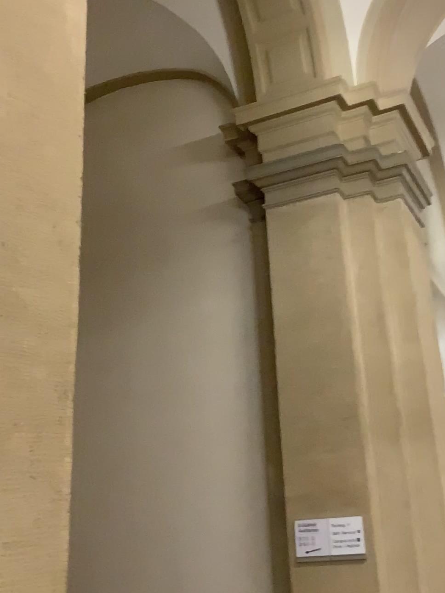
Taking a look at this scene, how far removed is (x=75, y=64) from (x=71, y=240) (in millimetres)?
439

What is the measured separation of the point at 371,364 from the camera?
15.5ft

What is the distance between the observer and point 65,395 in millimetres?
1481

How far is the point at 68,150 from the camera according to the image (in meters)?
1.65

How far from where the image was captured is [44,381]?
1.45 metres

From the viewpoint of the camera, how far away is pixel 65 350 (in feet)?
4.95

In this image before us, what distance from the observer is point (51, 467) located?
142cm

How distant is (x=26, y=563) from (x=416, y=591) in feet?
11.8

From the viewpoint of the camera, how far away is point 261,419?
4986 mm

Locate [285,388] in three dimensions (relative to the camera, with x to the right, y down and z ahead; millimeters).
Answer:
(410, 593, 4783)

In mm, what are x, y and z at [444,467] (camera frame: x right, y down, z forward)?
(1383, 1067, 4575)

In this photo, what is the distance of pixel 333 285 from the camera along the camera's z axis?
15.9ft

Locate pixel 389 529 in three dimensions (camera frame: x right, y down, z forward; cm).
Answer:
(100, 139, 442)

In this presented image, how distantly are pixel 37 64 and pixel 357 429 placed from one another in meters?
3.47

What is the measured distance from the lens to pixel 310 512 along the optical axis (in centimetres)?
449
